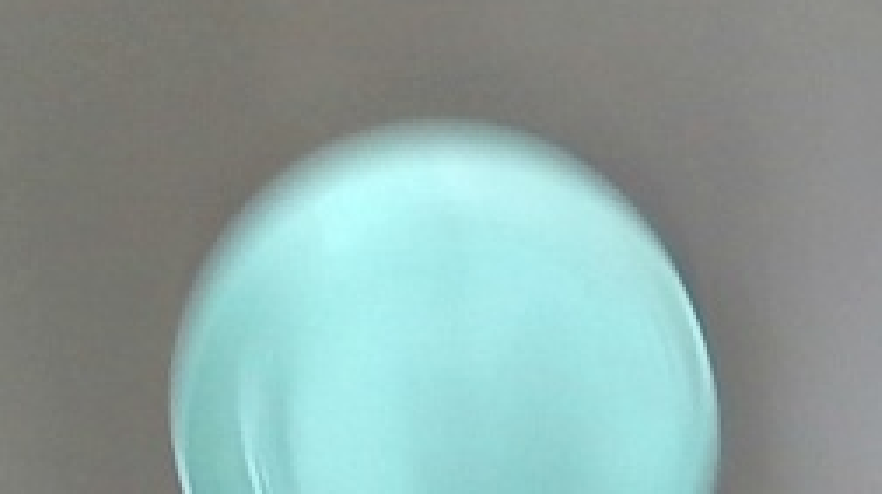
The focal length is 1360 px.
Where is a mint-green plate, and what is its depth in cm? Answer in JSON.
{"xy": [446, 429], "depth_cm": 50.0}
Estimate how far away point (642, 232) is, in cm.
47.4
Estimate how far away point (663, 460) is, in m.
0.483
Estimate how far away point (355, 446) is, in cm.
50.5
